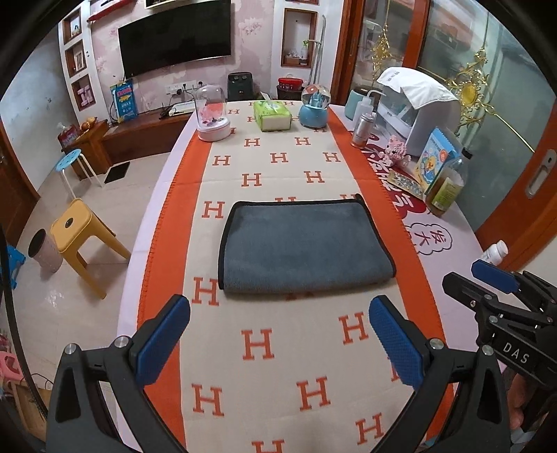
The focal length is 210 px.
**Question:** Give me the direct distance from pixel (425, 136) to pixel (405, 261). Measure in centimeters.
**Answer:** 46.5 cm

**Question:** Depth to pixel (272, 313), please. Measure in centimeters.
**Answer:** 30.6 cm

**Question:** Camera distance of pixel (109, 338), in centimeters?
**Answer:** 83.3 cm

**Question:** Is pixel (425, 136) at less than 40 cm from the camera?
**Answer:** nope

